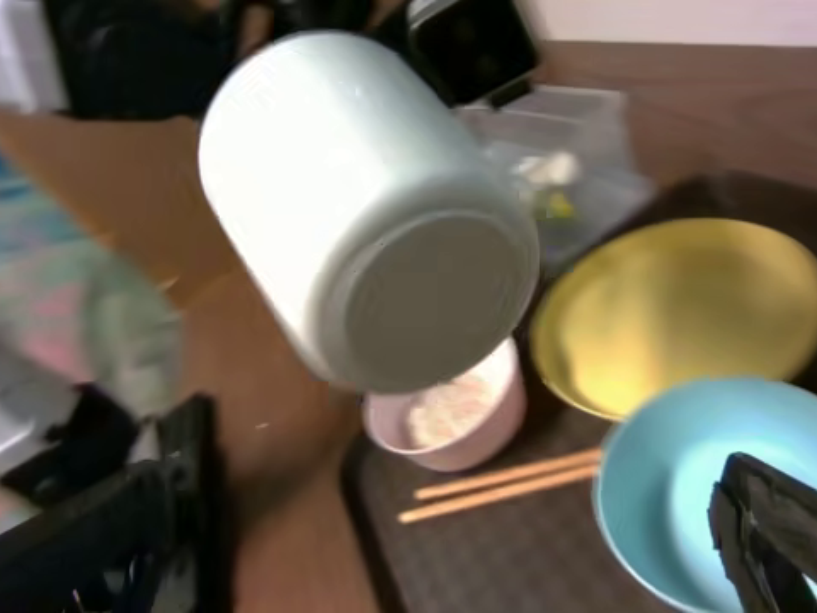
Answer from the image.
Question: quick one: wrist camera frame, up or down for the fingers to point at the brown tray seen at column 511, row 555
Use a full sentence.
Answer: From the wrist cam's viewpoint, getting the tool on the brown tray seen at column 511, row 555 means going down.

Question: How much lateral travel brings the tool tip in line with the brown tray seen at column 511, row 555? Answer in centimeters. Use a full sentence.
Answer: The left-right offset of the brown tray seen at column 511, row 555 with respect to the end effector is 4.6 centimetres to the right.

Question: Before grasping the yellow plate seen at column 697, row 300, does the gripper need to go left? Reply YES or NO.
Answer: NO

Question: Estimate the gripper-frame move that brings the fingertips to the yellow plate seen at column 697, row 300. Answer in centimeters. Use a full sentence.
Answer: You'd move 18.7 centimetres to the right, 9.0 centimetres down and 28.8 centimetres forward.

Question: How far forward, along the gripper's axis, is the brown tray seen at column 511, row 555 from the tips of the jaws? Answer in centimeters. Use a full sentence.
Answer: Along where the gripper points, the separation between its tips and the brown tray seen at column 511, row 555 is 16.4 centimetres.

